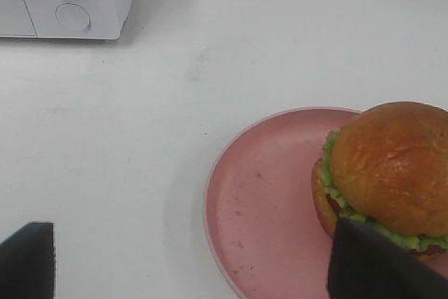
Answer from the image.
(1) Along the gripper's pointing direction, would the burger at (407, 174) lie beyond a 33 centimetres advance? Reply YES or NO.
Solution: NO
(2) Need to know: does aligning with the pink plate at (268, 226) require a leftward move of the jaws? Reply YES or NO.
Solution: NO
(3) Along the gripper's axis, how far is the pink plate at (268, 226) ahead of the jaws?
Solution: 23.0 centimetres
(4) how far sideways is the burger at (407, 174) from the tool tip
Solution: right by 13.6 centimetres
